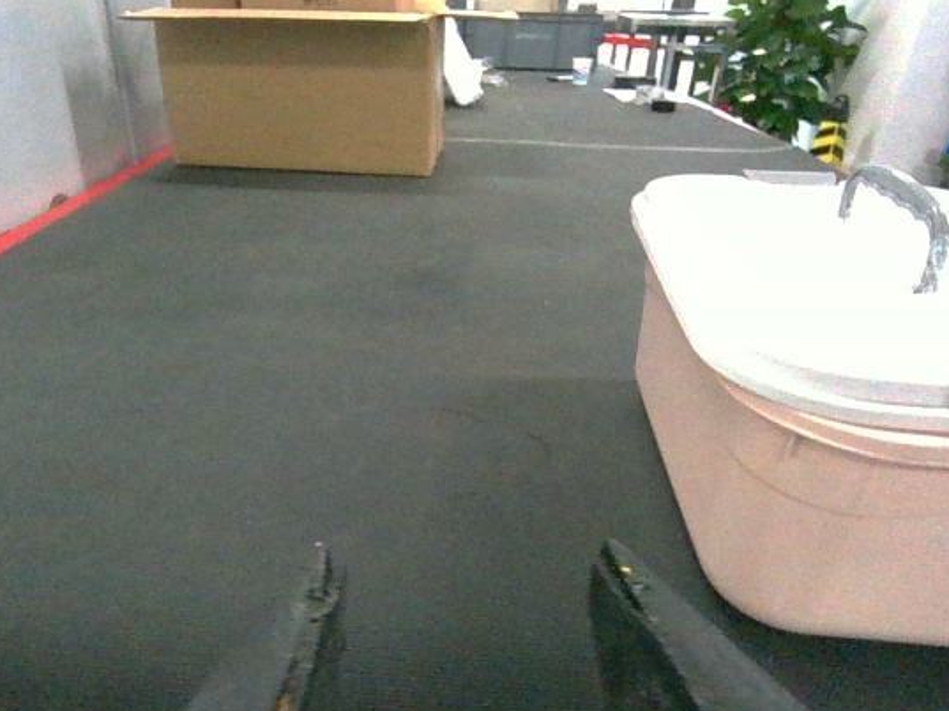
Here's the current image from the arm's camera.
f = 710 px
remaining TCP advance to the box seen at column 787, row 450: 17.2 centimeters
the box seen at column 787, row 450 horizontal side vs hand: right
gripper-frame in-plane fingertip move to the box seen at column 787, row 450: right: 15.7 centimeters / down: 9.7 centimeters
